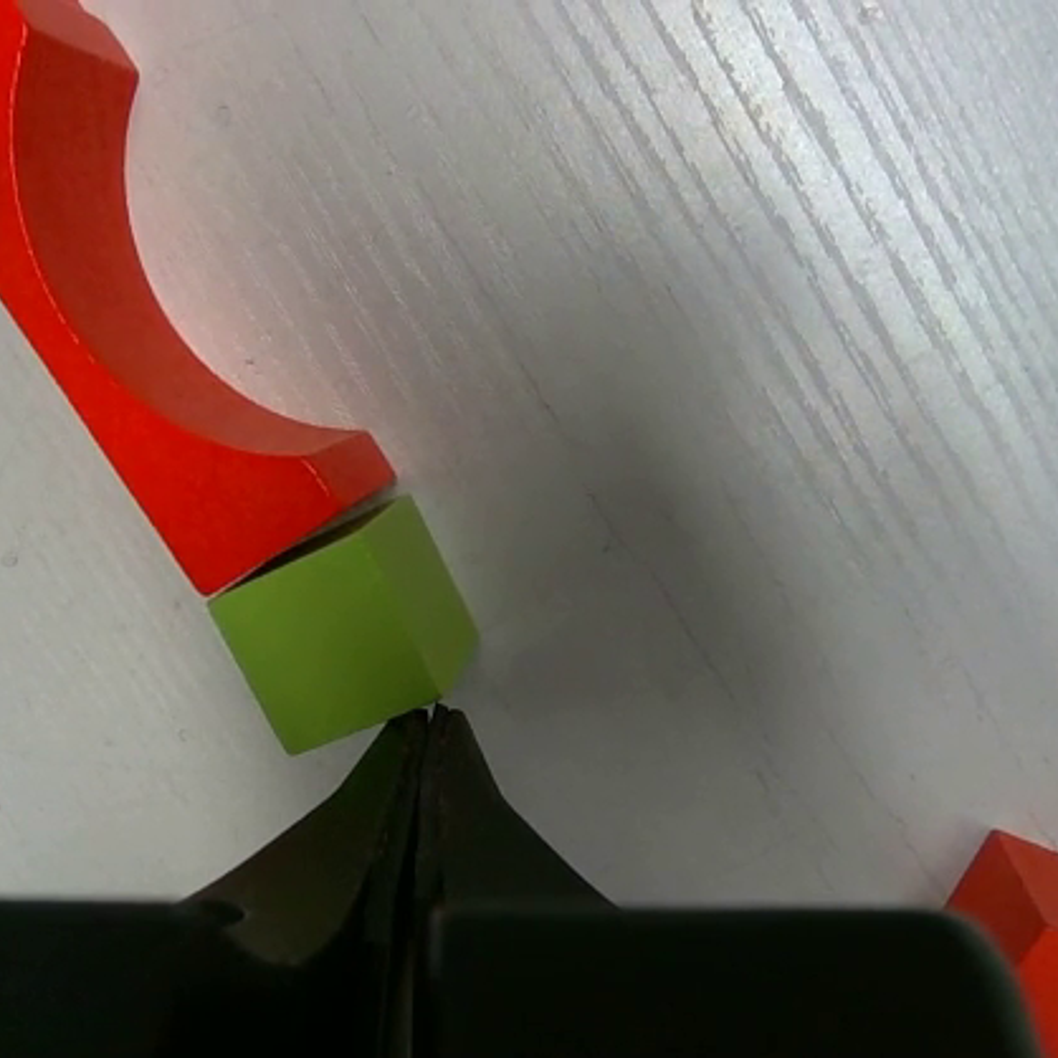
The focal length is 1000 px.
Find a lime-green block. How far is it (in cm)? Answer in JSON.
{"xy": [353, 634], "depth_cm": 13.2}
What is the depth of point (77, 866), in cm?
18.6
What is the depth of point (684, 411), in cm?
13.8
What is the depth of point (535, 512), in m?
0.147
